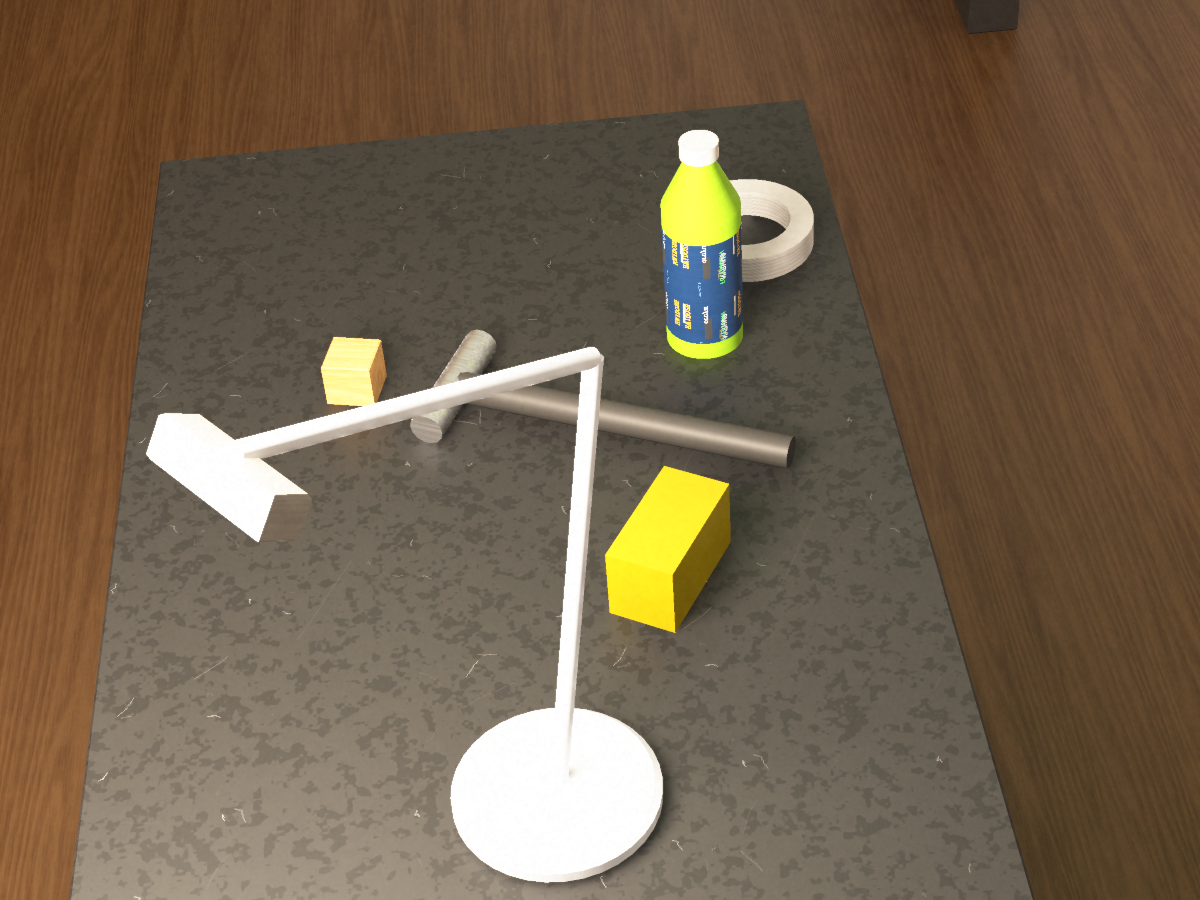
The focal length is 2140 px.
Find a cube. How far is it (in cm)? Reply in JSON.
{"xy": [353, 371], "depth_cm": 166.3}
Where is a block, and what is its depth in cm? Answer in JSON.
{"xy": [668, 548], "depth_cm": 146.6}
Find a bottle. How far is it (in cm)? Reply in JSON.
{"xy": [702, 252], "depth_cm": 163.6}
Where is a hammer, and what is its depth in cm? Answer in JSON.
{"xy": [610, 414], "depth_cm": 162.8}
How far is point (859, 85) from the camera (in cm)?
310.1
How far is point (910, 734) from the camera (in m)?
1.405
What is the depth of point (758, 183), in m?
1.841
